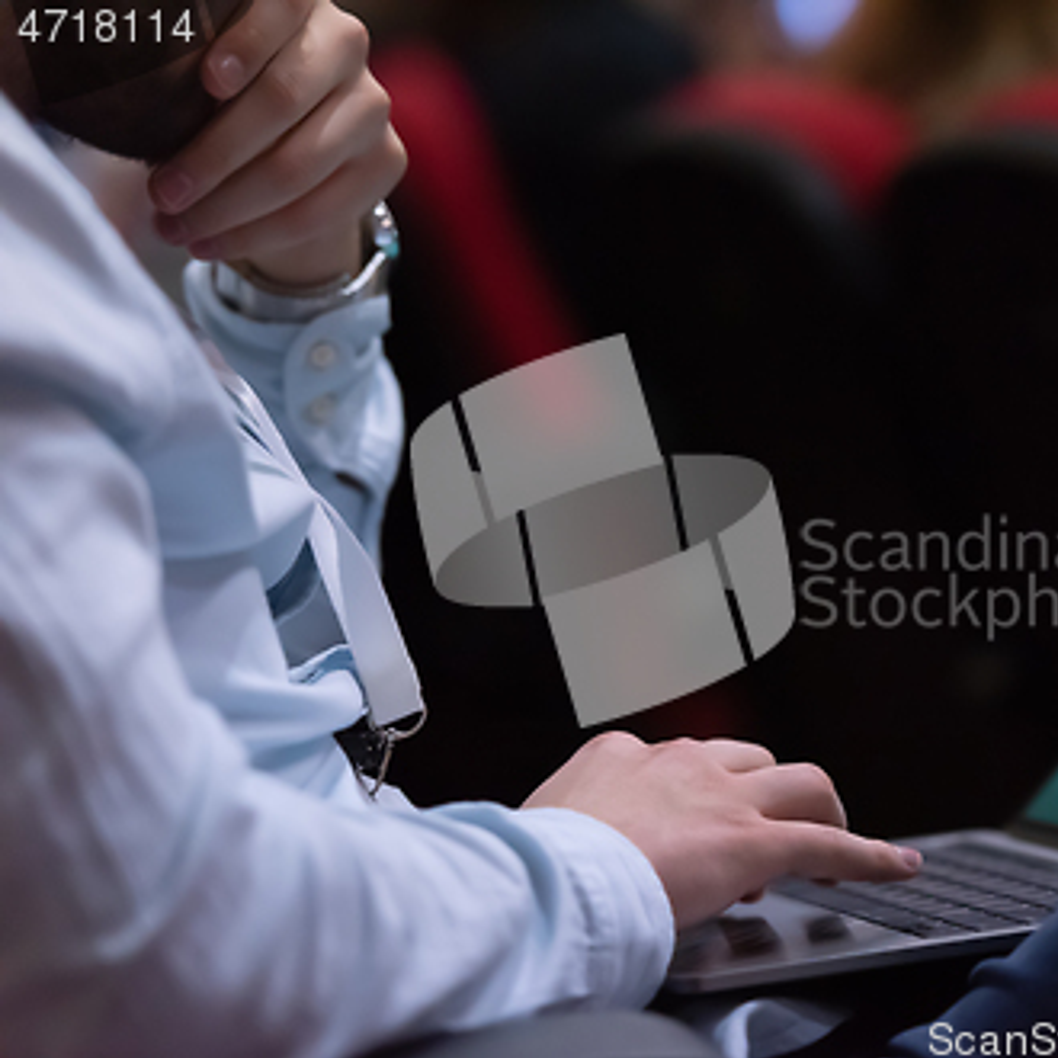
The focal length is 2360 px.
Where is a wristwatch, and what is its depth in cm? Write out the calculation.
Pixel: (312, 296)
Opposite edges: (229, 306), (399, 251)
Apparent size = sqrt((399 - 229)^2 + (306 - 251)^2) = 179 px
True size: about 6.7 cm
Depth = focal length * true size / apparent size = 2360 * 6.7 / 179 = 88.3 cm
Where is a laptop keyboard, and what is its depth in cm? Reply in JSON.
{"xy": [953, 892], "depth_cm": 80.3}
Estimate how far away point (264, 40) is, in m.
0.735
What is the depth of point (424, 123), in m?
1.187
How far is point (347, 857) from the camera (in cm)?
60.3
